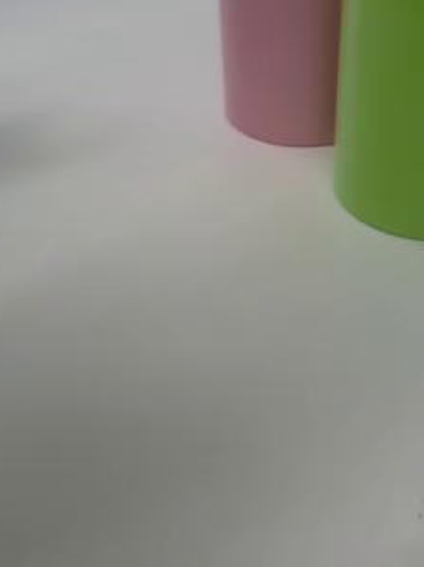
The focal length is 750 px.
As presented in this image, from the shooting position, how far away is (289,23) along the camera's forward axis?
60.5 centimetres

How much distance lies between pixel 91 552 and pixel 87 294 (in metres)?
0.21

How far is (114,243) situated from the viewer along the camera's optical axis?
1.873ft

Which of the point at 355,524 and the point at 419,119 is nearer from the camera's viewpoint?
the point at 355,524

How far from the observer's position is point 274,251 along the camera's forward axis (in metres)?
0.55

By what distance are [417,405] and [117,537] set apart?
0.19 meters

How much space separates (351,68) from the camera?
528 mm

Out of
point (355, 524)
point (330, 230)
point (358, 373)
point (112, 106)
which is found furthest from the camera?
point (112, 106)

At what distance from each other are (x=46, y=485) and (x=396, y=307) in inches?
10.04

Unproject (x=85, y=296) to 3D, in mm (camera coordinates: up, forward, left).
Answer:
(-10, 524, 89)

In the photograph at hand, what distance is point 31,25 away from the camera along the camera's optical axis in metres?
0.92

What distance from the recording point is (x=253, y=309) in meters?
0.51

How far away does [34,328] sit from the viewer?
50.0 centimetres

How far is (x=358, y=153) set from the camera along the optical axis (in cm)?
55.1

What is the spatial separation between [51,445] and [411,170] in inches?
11.96

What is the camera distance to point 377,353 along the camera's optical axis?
46.8 centimetres

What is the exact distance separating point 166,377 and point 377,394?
0.13 metres

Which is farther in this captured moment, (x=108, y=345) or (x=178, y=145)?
(x=178, y=145)

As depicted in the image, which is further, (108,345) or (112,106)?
(112,106)

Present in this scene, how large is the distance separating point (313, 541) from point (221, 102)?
1.571ft

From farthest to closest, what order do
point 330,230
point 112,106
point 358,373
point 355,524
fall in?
1. point 112,106
2. point 330,230
3. point 358,373
4. point 355,524

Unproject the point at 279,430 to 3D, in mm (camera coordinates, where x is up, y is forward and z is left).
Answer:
(-85, 423, -39)

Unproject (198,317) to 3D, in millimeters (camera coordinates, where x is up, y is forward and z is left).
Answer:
(-24, 501, 9)
